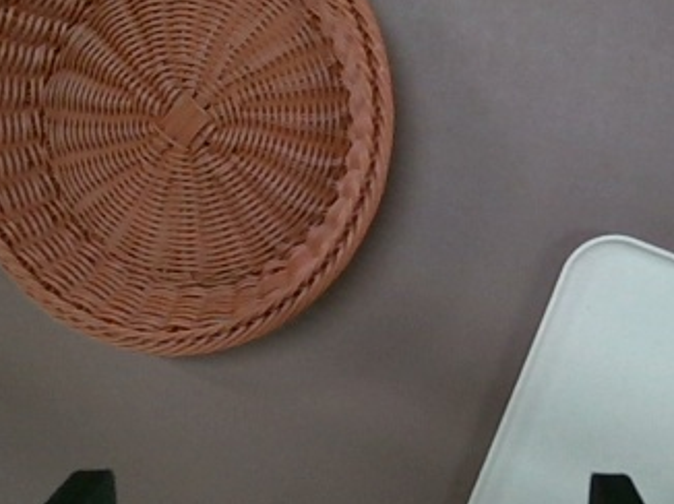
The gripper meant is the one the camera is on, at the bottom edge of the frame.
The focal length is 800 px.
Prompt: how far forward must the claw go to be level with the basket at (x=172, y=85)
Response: about 0.393 meters

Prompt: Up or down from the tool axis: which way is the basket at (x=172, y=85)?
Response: up

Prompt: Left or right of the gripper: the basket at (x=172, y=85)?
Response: left

